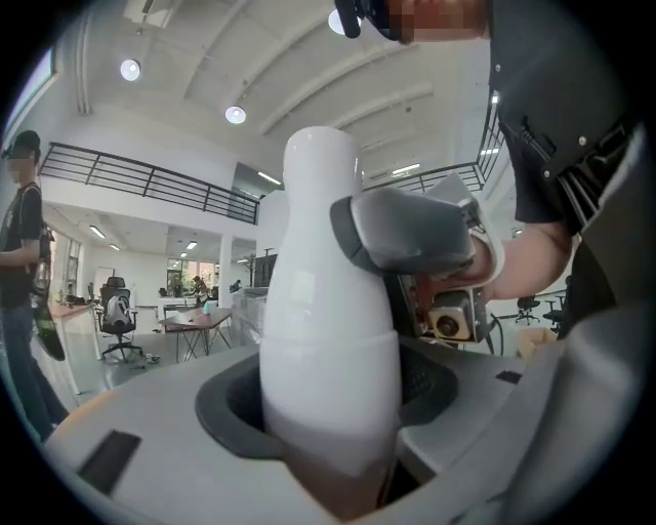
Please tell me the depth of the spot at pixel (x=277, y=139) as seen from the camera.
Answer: 19.4 ft
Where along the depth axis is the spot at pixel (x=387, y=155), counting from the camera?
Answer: 21.9 ft
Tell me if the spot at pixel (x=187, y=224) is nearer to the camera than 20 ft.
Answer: Yes
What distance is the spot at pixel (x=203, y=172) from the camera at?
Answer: 13.7 ft
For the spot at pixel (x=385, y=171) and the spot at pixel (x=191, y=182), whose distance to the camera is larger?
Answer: The spot at pixel (x=385, y=171)
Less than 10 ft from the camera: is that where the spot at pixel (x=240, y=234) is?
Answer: No
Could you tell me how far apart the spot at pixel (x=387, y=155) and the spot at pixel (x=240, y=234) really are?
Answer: 25.5 ft
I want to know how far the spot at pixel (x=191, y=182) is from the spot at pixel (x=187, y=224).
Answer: 5.0 ft
